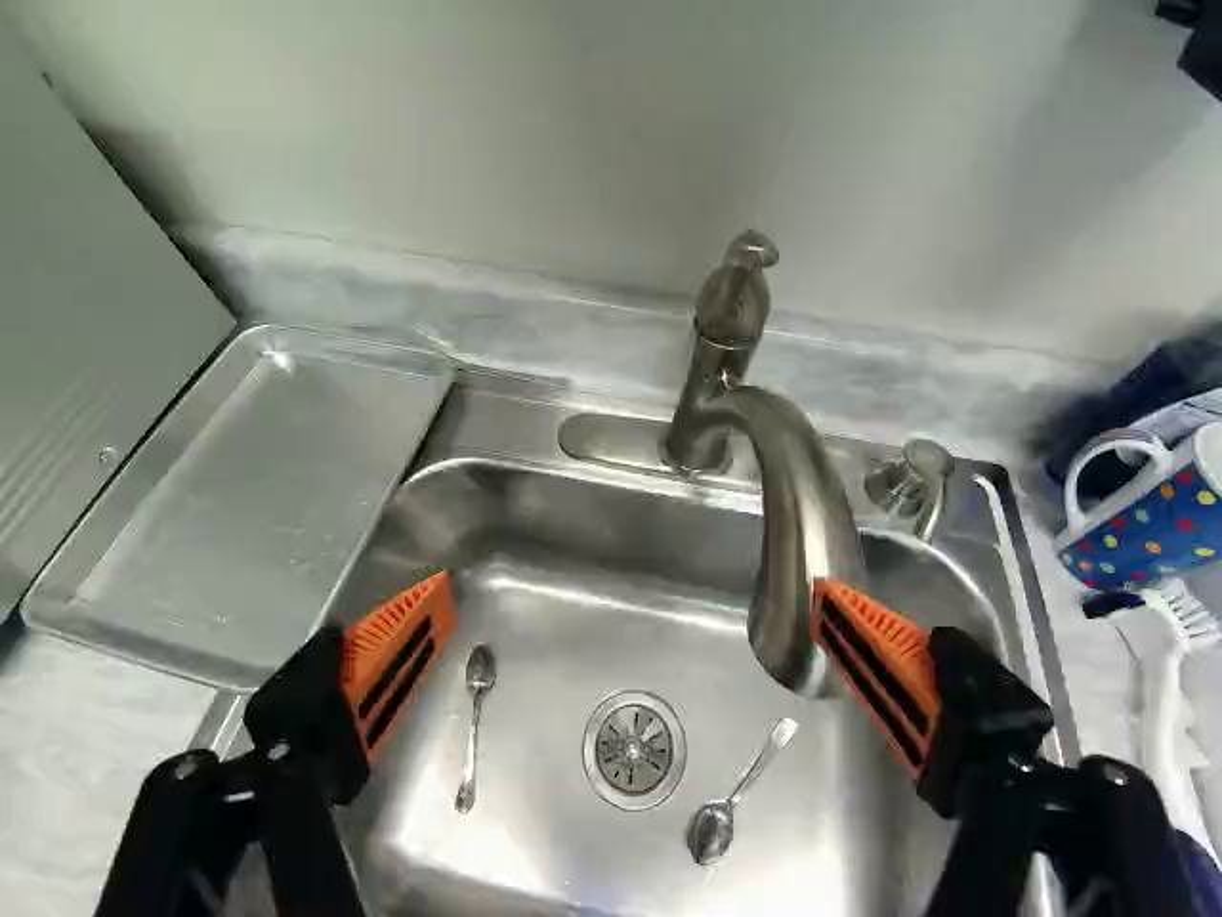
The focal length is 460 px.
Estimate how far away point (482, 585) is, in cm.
56.0
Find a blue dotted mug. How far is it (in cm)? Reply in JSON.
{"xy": [1154, 512], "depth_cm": 32.4}
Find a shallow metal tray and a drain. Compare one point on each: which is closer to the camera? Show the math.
Shallow metal tray: pixel (252, 501), depth ~ 40.4 cm
Drain: pixel (634, 749), depth ~ 51.3 cm
Comparison: 40.4 < 51.3
Closer to the camera: shallow metal tray
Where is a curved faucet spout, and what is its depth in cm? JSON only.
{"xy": [799, 545], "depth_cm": 18.8}
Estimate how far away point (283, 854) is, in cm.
8.4
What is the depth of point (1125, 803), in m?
0.089
